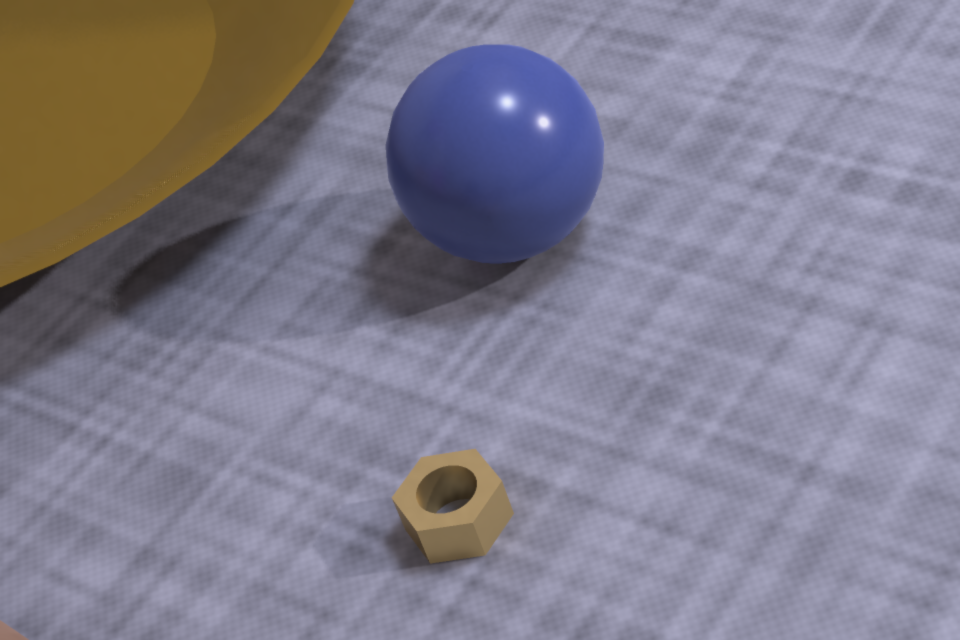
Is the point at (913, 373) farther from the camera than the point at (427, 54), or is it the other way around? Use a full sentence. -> Of the point at (913, 373) and the point at (427, 54), the one sitting further away is the point at (427, 54).
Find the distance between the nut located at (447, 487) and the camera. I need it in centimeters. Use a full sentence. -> The nut located at (447, 487) appears at a camera distance of 32.8cm.
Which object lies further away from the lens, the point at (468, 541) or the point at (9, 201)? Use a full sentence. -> Of the point at (468, 541) and the point at (9, 201), the more distant from the viewpoint is the point at (9, 201).
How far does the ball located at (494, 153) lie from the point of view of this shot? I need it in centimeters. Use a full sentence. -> The ball located at (494, 153) has a depth from the camera of 34.3cm.
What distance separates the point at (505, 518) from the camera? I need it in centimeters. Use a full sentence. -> The distance between the camera and the point at (505, 518) comes out to 32.3cm.
